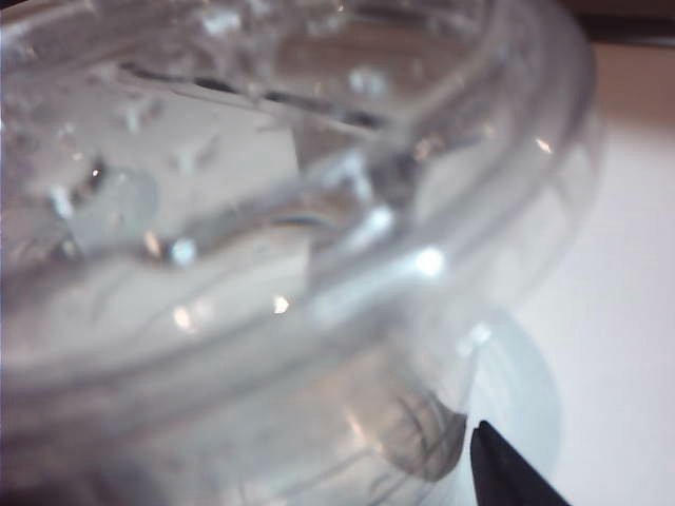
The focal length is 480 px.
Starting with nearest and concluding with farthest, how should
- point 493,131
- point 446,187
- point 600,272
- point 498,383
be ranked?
point 498,383 → point 600,272 → point 446,187 → point 493,131

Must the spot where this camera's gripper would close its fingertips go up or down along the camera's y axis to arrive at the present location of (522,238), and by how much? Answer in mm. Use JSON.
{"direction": "up", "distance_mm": 42}

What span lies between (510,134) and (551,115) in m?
0.026

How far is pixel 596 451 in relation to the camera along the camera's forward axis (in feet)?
0.429

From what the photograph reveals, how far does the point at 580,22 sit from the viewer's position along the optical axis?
12.46 inches

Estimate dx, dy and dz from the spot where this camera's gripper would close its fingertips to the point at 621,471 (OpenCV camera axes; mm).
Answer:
(82, 20, 30)

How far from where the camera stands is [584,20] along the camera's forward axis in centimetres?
31.2

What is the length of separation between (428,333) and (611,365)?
0.189ft

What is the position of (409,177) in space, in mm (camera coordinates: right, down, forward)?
(34, -38, 247)

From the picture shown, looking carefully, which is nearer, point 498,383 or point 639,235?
point 498,383

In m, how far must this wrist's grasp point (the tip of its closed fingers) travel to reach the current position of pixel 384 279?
0.106

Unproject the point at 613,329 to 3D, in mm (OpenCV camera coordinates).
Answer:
(88, 26, 158)

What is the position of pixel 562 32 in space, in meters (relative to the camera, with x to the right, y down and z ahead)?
(0.144, -0.144, 0.317)

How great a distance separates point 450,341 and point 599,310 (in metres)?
0.051

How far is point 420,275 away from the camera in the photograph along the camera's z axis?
0.637ft

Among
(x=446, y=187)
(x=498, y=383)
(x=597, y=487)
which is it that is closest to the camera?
(x=597, y=487)

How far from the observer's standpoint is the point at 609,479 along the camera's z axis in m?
0.125

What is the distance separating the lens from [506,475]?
0.080 m

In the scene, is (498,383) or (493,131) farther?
(493,131)

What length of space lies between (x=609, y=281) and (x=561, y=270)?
0.016 metres

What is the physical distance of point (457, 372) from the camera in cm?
16.0

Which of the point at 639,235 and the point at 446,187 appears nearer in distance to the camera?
the point at 639,235

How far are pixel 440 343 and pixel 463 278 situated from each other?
0.032 metres

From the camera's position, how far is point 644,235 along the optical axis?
186mm

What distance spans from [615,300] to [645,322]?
1.2cm

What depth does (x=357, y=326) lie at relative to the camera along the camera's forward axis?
0.181 m
